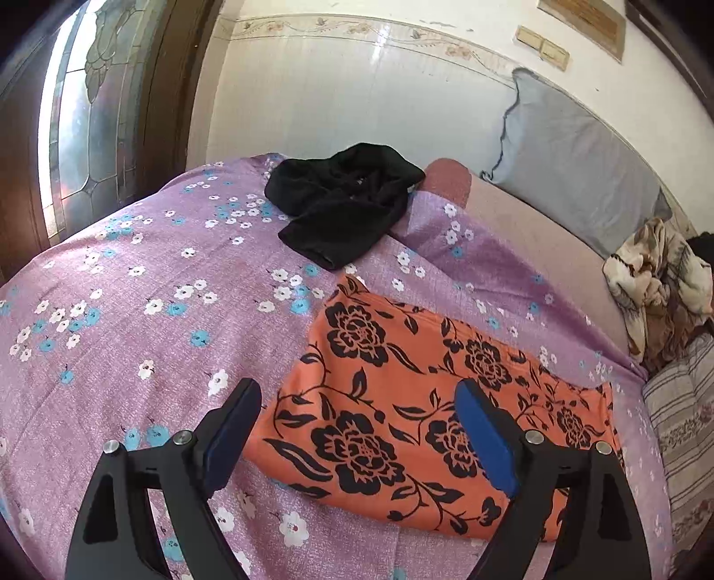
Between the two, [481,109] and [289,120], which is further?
[289,120]

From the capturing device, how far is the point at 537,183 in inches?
19.49

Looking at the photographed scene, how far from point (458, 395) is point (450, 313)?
313 millimetres

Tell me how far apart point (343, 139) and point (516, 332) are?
69.4 cm

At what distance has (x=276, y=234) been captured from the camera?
424mm

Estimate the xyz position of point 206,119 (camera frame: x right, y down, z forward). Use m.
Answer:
(-0.562, -0.708, 0.739)

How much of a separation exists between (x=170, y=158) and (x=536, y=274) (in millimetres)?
1143

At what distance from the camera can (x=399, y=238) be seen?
20.07 inches

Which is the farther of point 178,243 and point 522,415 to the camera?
point 178,243

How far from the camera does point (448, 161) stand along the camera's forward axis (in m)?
0.59

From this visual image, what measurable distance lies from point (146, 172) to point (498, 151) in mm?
1100

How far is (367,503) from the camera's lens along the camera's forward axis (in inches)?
5.91

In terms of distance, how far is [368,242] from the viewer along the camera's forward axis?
452 millimetres

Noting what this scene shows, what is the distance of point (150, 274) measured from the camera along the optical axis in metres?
0.28

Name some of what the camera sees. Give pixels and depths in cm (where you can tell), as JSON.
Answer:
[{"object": "glass door", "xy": [89, 125]}, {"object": "crumpled black garment", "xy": [344, 205], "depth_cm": 43.3}]

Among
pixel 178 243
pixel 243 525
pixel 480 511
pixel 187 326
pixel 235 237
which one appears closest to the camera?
pixel 243 525

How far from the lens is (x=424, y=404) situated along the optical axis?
0.790 feet

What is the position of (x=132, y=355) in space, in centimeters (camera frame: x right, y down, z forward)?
(-21.3, 4.6, 19.4)
